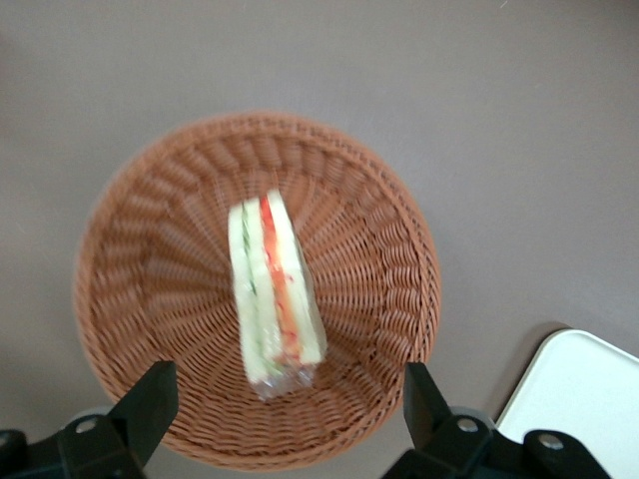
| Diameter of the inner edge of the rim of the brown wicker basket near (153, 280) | 0.276 meters |
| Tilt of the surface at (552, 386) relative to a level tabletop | 0° |
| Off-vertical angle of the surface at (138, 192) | 34° |
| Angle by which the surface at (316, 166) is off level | 58° |
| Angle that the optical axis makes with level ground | 86° |
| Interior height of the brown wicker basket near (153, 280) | 0.047 meters |
